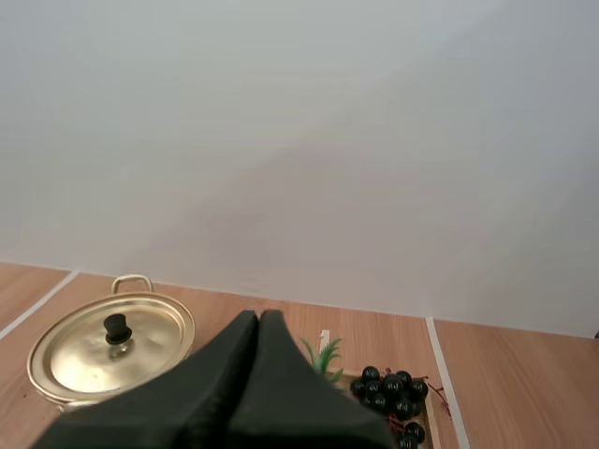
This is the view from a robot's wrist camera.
nearer of the lid at column 110, row 341 and point column 416, row 173	the lid at column 110, row 341
point column 513, row 396 depth	0.457 m
sensor-to-point column 80, row 335 distance	0.412 m
measured distance point column 80, row 335 to the lid at column 110, row 341	0.044 m
